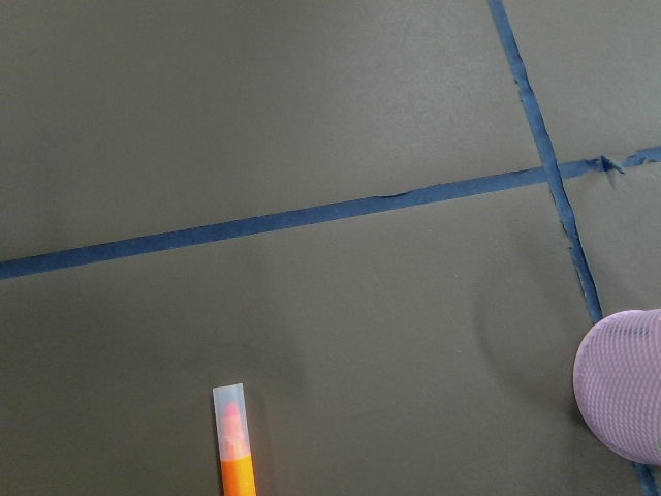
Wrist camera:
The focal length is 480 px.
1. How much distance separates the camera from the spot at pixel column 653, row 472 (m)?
0.258 meters
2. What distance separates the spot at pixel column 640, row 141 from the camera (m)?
0.305 meters
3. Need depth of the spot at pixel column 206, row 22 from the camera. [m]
0.309 meters
